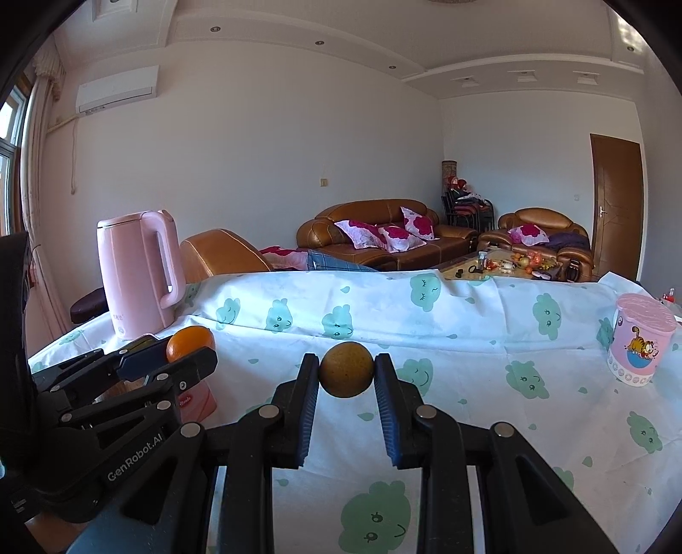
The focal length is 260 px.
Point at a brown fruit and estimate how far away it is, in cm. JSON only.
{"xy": [346, 370], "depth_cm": 11.0}
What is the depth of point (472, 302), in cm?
30.4
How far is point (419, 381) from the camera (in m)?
0.247
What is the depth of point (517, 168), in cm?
297.4
